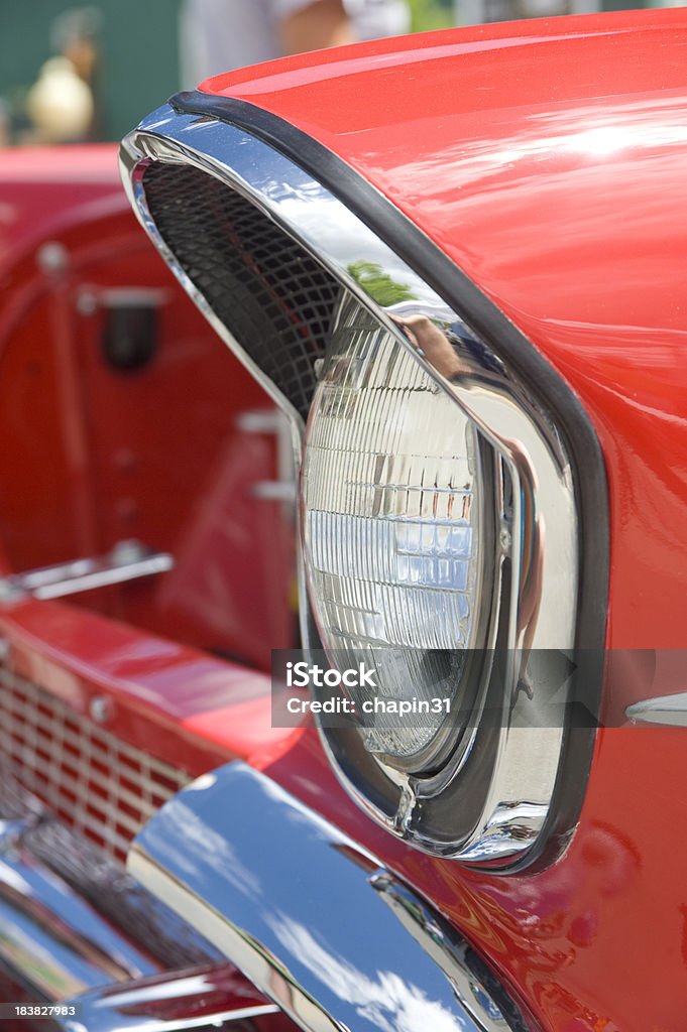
closer to camera (the chrome trim ring near 508,430 vs the grille mesh screen near 247,274)	the chrome trim ring
the sealed beam headlight lens near 396,538 end-to-end length	6.8 inches
the car headlight housing near 401,479 distance from lens	25.0 inches
the car headlight housing near 401,479 tip-to-tip length	11.2 inches
length (the chrome trim ring near 508,430)	10.2 inches
